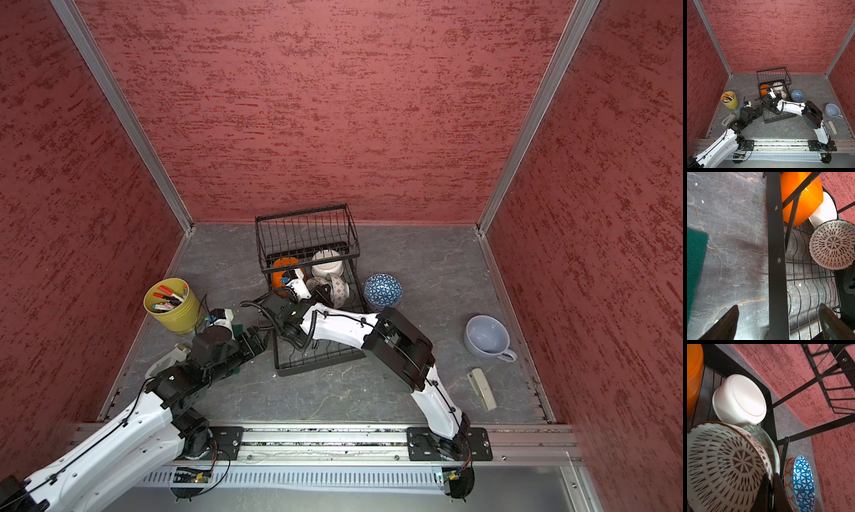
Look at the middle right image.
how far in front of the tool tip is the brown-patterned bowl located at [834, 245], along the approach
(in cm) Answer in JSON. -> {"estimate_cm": 17.3}
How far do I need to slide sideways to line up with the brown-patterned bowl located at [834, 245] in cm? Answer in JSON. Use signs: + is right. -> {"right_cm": 15.2}
